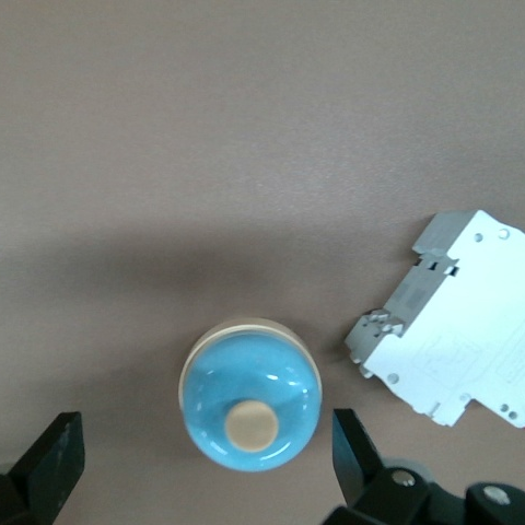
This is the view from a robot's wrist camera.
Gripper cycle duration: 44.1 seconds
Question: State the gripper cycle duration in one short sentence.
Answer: The gripper cycle duration is 44.1 seconds.

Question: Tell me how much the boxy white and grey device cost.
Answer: I can't tell what it cost from the photo.

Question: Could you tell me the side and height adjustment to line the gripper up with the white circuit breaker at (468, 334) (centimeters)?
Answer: 9.8 to the right, 3.4 up

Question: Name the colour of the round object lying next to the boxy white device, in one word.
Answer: Blue

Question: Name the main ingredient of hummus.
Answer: Chickpeas

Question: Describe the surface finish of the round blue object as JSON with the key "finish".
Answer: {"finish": "glossy"}

